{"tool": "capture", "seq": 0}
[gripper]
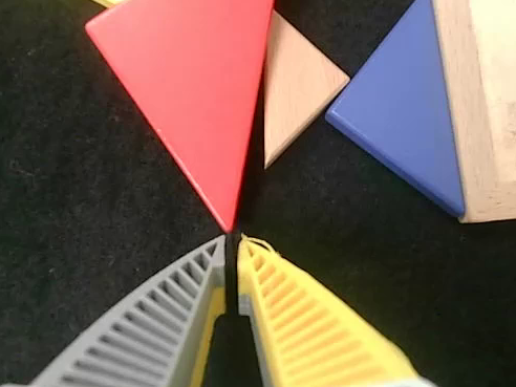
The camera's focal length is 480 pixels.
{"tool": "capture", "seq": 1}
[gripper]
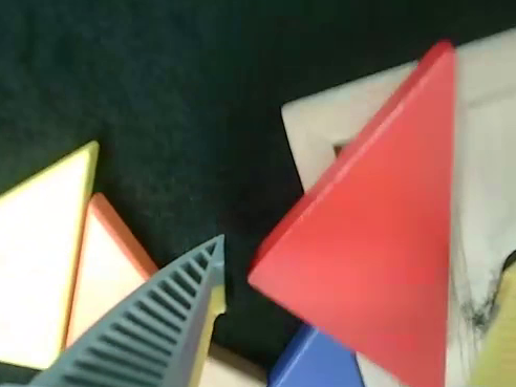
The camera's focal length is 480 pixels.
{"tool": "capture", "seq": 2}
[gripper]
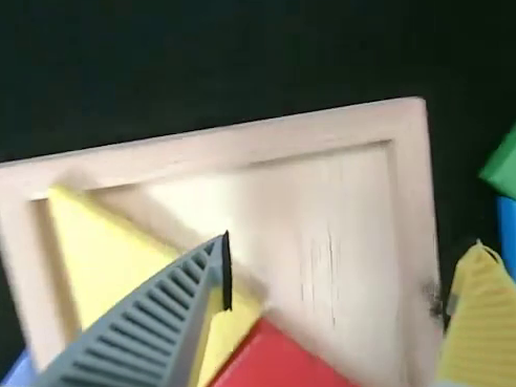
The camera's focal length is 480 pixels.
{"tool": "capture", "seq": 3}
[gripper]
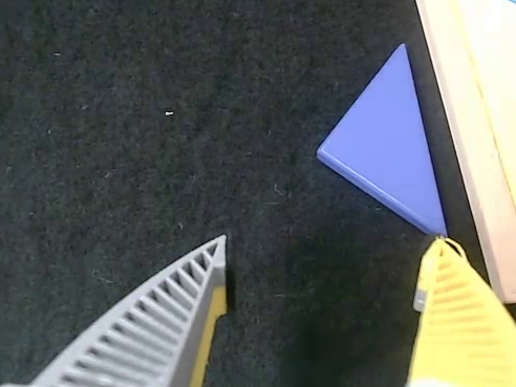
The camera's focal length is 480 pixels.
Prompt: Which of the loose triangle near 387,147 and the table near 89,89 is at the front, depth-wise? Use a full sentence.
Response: Of the loose triangle near 387,147 and the table near 89,89, the shallower in depth is the loose triangle.

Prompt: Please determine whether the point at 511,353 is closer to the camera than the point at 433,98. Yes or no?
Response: yes

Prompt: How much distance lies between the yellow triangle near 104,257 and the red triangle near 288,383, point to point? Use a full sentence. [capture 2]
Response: The Euclidean distance from the yellow triangle near 104,257 to the red triangle near 288,383 measures 6.7 centimeters.

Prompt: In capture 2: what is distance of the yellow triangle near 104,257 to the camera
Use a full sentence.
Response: The yellow triangle near 104,257 appears at a camera distance of 13.1 centimeters.

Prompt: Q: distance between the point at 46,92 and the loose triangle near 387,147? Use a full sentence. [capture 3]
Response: The distance from the point at 46,92 to the loose triangle near 387,147 is 12.6 centimeters.

